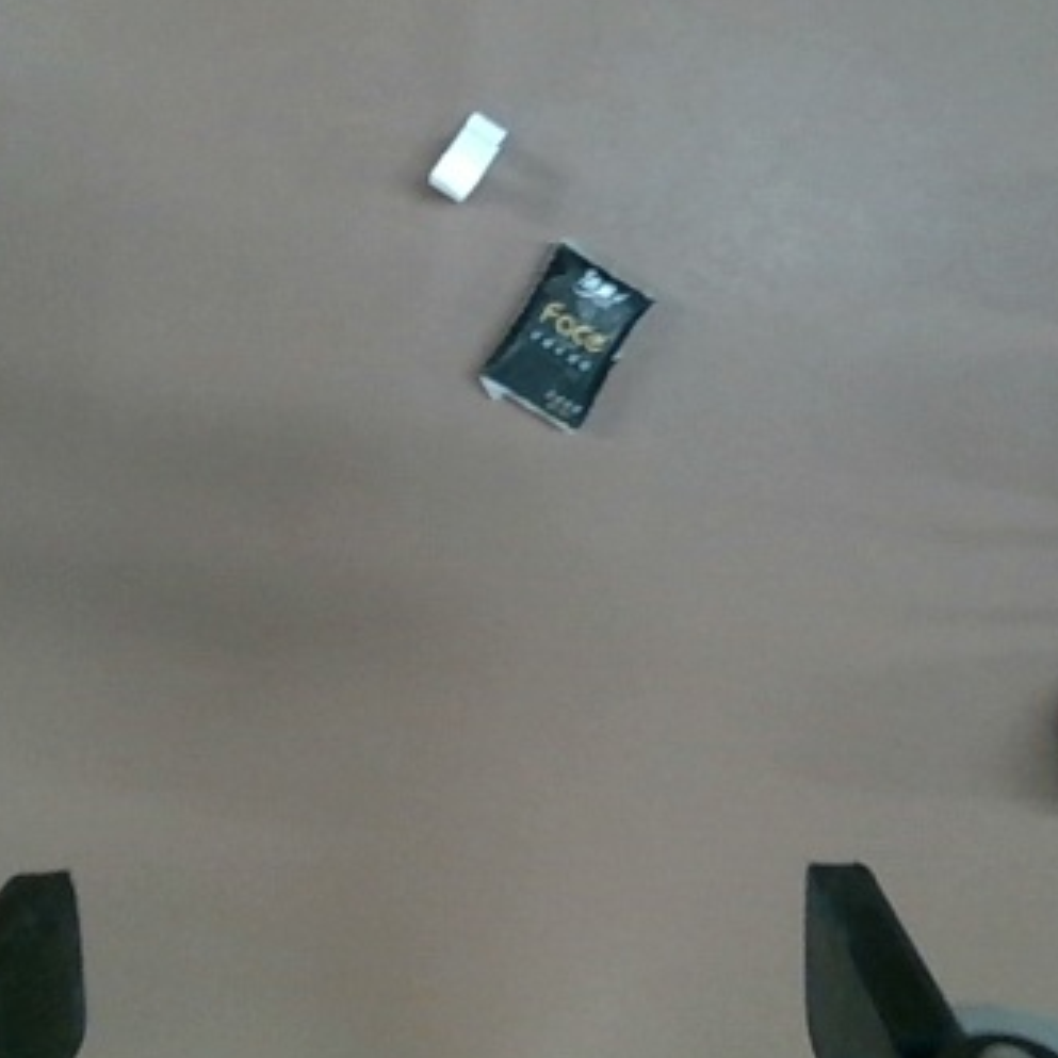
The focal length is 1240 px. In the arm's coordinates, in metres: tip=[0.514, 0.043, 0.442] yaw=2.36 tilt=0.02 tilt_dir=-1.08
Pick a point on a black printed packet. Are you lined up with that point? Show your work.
Black printed packet: at (570, 330)
Spot straight below the gripper: (514, 461)
Offset right in the image ≈ 0.027 m
Offset up in the image ≈ 0.064 m
Image right, in the arm's axes = (cos(yaw), sin(yaw)) = (cos(2.36), sin(2.36)) = (-0.710, 0.704)
Image up, in the arm's axes = (-sin(yaw), cos(yaw)) = (-0.704, -0.710)
Move = offset right × image right + offset up × image up = 0.027 × (-0.710, 0.704) + 0.064 × (-0.704, -0.710) = (-0.064, -0.026) m
Target = tip + move = (0.514, 0.043) + (-0.064, -0.026) = (0.450, 0.017) m
Distance to move = √((-0.064)² + (-0.026)²) = 0.069 m
Lined up (within 0.02 m)? 0.069 ≥ 0.02, so no
